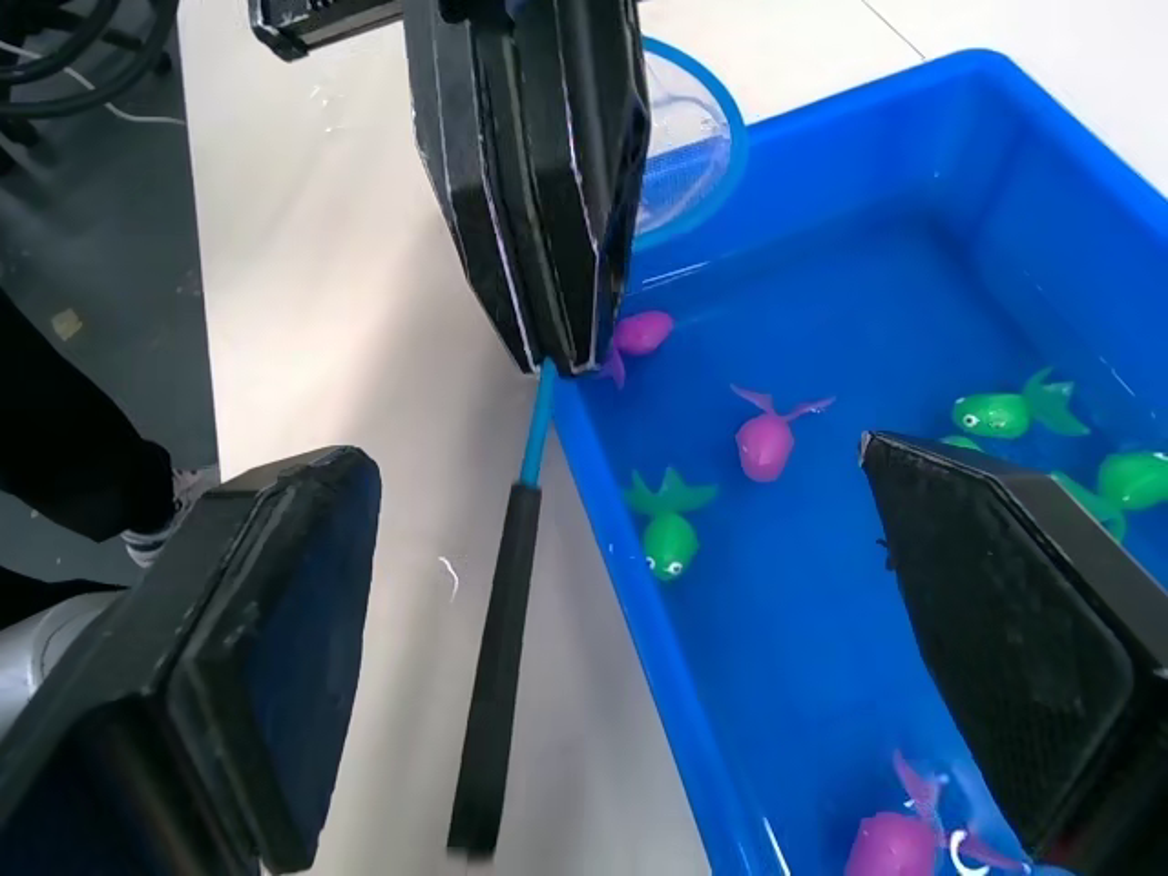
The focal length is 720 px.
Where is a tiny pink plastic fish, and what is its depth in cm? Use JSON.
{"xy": [643, 333], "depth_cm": 25.8}
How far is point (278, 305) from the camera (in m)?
0.346
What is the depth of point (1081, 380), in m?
0.236
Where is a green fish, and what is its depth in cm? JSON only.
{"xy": [991, 415], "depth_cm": 22.8}
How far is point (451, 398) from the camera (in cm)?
29.7
